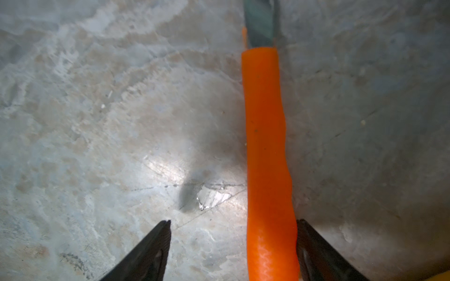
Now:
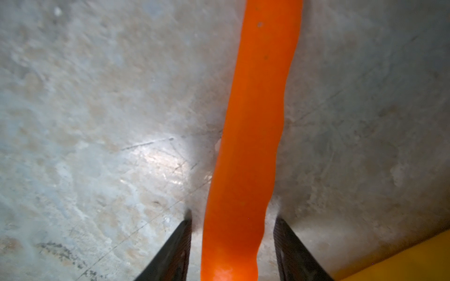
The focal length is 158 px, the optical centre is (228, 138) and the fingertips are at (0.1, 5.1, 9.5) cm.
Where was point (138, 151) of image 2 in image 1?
[142, 192]
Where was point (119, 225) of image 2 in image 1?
[123, 246]
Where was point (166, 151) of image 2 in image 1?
[161, 195]
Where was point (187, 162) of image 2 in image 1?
[177, 204]
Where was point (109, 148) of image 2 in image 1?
[122, 188]
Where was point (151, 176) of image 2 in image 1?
[150, 211]
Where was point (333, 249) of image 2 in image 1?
out of view
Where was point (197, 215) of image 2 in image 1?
[183, 246]
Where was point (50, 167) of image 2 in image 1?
[81, 197]
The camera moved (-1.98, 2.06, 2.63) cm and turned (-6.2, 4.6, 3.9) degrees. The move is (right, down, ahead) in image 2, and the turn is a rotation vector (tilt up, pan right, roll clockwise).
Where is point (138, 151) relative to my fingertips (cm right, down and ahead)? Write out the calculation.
Match in image 1: (142, 192)
Lens distortion: small, but non-square pixels can throw off triangulation
Estimated depth ≈ 7.7 cm
Right of the camera = (x − centre x) × depth / focal length = (138 − 228) × 7.7 / 158 = -4.4 cm
Down from the camera = (y − centre y) × depth / focal length = (151 − 138) × 7.7 / 158 = 0.6 cm
Offset = (right, down, depth) − fingertips = (-4.4, 0.6, 7.7) − (0.1, 5.1, 9.5) = (-4.5, -4.5, -1.8) cm
Is that point where the fingertips would close? no
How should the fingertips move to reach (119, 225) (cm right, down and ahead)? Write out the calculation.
Match in image 1: (123, 246)
Lens distortion: small, but non-square pixels can throw off triangulation
Estimated depth ≈ 9.7 cm
Right of the camera ≈ -6.7 cm
Down from the camera ≈ 5.0 cm
Offset = (right, down, depth) − fingertips = (-6.7, 5.0, 9.7) − (0.1, 5.1, 9.5) = (-6.8, -0.1, 0.2) cm
Is that point where the fingertips would close? no
